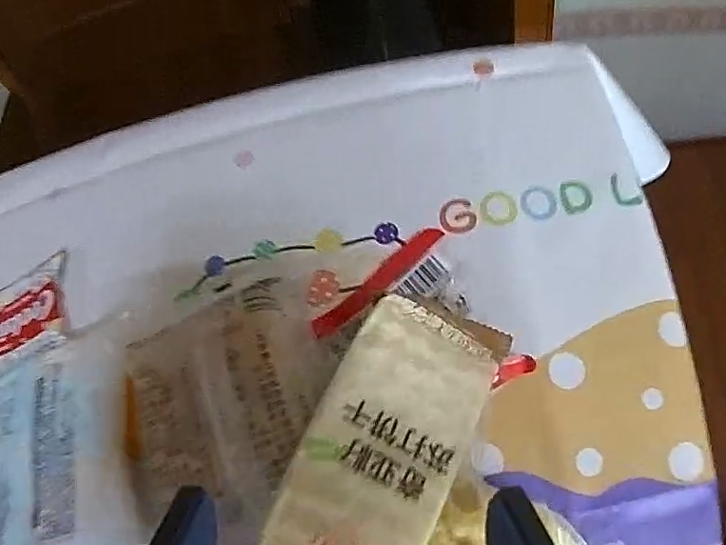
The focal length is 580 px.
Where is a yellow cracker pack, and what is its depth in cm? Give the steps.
Pixel: (387, 454)
Edge pixels: (307, 428), (452, 486)
Apparent span = sqrt((452 - 307)^2 + (486 - 428)^2) = 156 px
Physical span: about 5.8 cm
Depth = focal length * physical span / apparent span = 580 * 5.8 / 156 = 21.6 cm
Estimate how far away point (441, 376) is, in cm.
22.4
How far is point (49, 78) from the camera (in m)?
1.359
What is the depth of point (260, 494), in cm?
20.8
